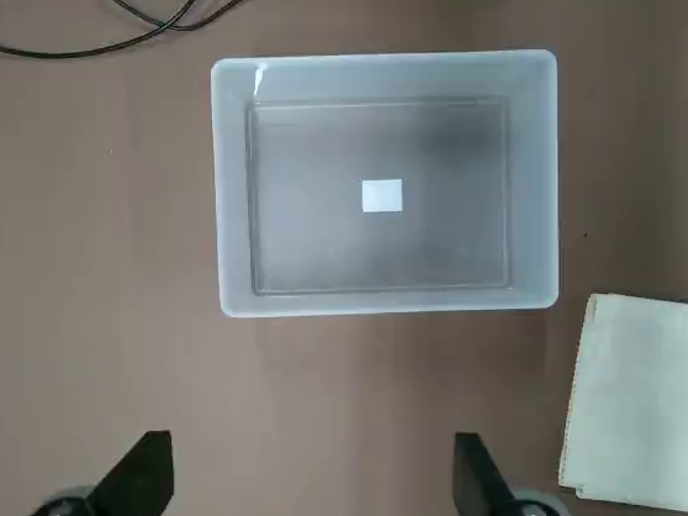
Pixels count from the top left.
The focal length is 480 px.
* **range to the small white label (m):** 0.551
* **true width of the small white label (m):** 0.044
